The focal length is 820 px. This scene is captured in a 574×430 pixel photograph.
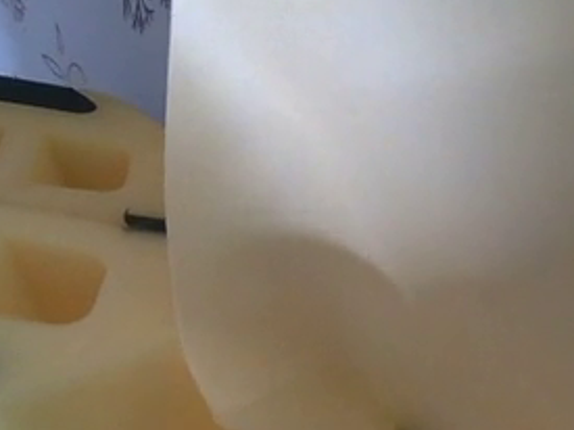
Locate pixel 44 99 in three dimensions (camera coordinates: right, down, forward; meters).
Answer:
(-0.029, -0.014, 0.100)

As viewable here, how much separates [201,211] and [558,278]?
0.107ft

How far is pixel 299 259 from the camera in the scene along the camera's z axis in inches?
3.03

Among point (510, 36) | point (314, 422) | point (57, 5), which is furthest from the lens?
point (57, 5)

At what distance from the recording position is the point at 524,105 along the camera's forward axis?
6.1 centimetres

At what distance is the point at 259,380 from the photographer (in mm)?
79

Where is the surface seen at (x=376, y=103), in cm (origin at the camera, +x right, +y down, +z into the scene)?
(0.8, -0.9, 6.7)

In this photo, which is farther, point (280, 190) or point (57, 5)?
point (57, 5)

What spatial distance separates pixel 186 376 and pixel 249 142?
22mm

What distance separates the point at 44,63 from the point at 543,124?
10.9 cm

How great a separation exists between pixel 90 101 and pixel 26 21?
0.056m

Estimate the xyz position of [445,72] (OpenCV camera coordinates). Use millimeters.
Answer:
(13, -11, 63)

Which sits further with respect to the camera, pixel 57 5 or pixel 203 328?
pixel 57 5

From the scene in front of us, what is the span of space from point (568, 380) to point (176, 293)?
0.035 m

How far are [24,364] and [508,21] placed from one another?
46 millimetres

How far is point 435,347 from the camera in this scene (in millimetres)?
75

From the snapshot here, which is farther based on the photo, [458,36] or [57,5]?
[57,5]

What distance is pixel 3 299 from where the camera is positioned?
0.077 m

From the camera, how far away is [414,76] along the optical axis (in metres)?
0.065

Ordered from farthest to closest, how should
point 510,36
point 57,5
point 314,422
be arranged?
point 57,5
point 314,422
point 510,36

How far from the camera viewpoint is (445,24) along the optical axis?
62mm

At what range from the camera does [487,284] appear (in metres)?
0.069

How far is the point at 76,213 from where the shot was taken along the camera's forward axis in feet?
0.278
